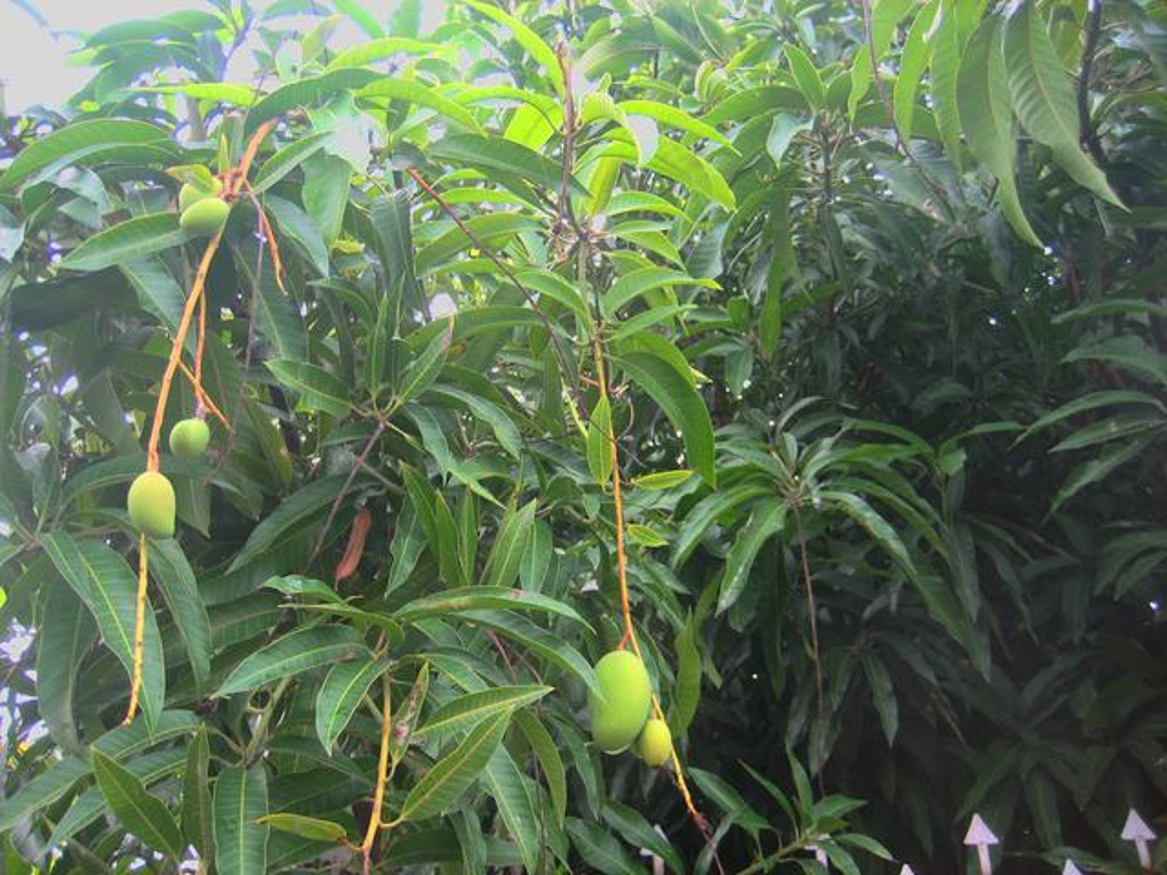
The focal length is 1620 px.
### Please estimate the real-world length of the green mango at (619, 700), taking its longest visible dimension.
0.3 ft

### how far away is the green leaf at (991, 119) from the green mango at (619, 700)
2.0 ft

